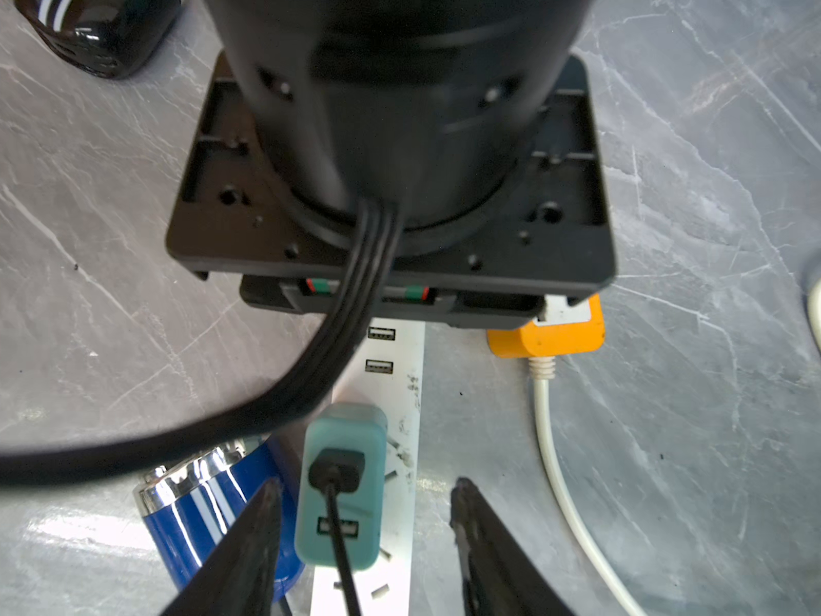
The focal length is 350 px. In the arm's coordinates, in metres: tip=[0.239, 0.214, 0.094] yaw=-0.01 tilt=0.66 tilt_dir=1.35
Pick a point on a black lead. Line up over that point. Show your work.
Black lead: at (339, 534)
Spot straight below the gripper: (364, 486)
Gap right in the image ≈ -0.008 m
Gap up in the image ≈ -0.008 m
Image right, in the arm's axes = (cos(yaw), sin(yaw)) = (cos(-0.01), sin(-0.01)) = (1.000, -0.010)
Image up, in the arm's axes = (-sin(yaw), cos(yaw)) = (0.010, 1.000)
Move = gap right × image right + gap up × image up = -0.008 × (1.000, -0.010) + (-0.008) × (0.010, 1.000) = (-0.008, -0.008) m
Goal = tip + move = (0.239, 0.214) + (-0.008, -0.008) = (0.231, 0.206) m
Length of the move = √((-0.008)² + (-0.008)²) = 0.011 m
Lined up before moving (within 0.02 m)? 0.011 < 0.02, so yes
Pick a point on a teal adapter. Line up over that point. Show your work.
Teal adapter: at (360, 502)
Spot straight below the gripper: (364, 486)
Gap right in the image ≈ 0.000 m
Gap up in the image ≈ -0.007 m
Image right, in the arm's axes = (cos(yaw), sin(yaw)) = (cos(-0.01), sin(-0.01)) = (1.000, -0.010)
Image up, in the arm's axes = (-sin(yaw), cos(yaw)) = (0.010, 1.000)
Move = gap right × image right + gap up × image up = 0.000 × (1.000, -0.010) + (-0.007) × (0.010, 1.000) = (0.000, -0.007) m
Goal = tip + move = (0.239, 0.214) + (0.000, -0.007) = (0.239, 0.207) m
Length of the move = √(0.000² + (-0.007)²) = 0.007 m
Lined up before moving (within 0.02 m)? 0.007 < 0.02, so yes
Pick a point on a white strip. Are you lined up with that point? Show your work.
White strip: at (401, 372)
Spot straight below the gripper: (364, 486)
Gap right in the image ≈ 0.025 m
Gap up in the image ≈ 0.031 m
Image right, in the arm's axes = (cos(yaw), sin(yaw)) = (cos(-0.01), sin(-0.01)) = (1.000, -0.010)
Image up, in the arm's axes = (-sin(yaw), cos(yaw)) = (0.010, 1.000)
Move = gap right × image right + gap up × image up = 0.025 × (1.000, -0.010) + 0.031 × (0.010, 1.000) = (0.025, 0.031) m
Goal = tip + move = (0.239, 0.214) + (0.025, 0.031) = (0.264, 0.245) m
Length of the move = √(0.025² + 0.031²) = 0.040 m
Lined up (within 0.02 m)? 0.040 ≥ 0.02, so no
